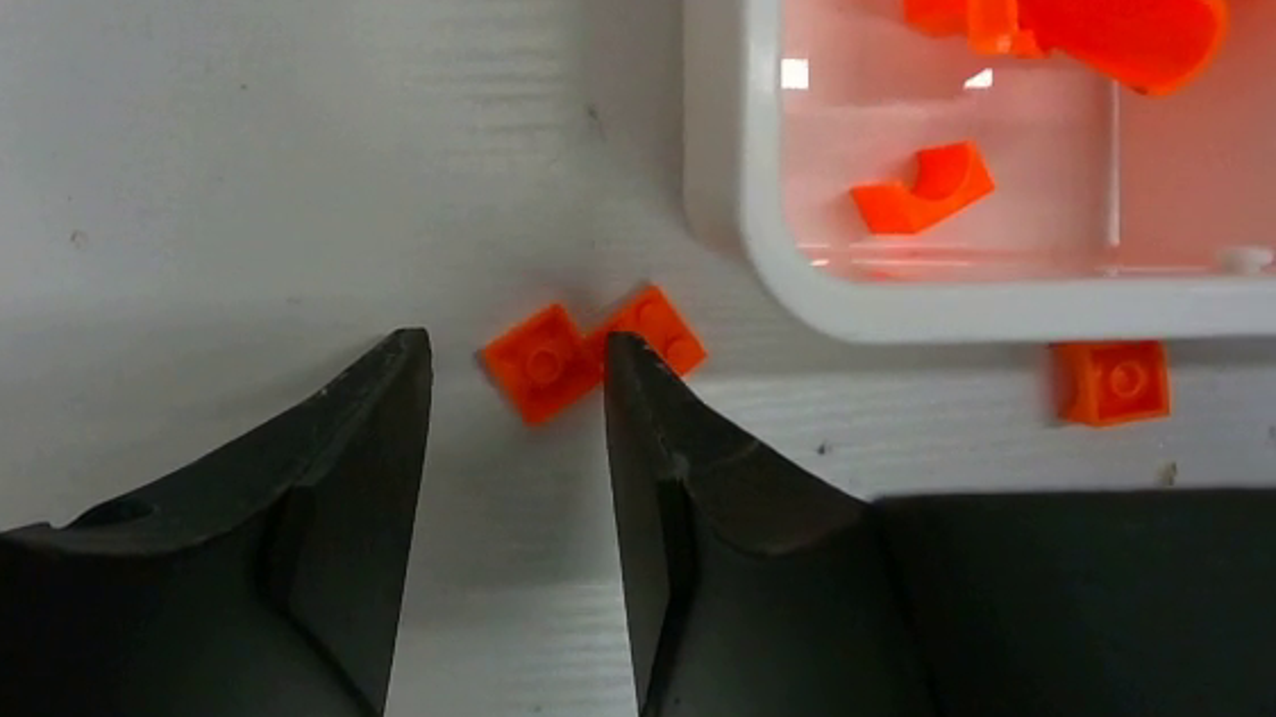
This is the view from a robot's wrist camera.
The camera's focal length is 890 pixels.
Pulling a string tight with the small orange brick seen at (x=541, y=364) as the anchor and the orange lego seen at (x=1111, y=382) as the far end, which way does it stretch in the image, right or left? Return JSON.
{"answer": "right"}
Suppose the robot picks up the small orange brick seen at (x=541, y=364), then the orange lego seen at (x=1111, y=382). Which way does its hand move between the picks, left or right? Return JSON.
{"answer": "right"}
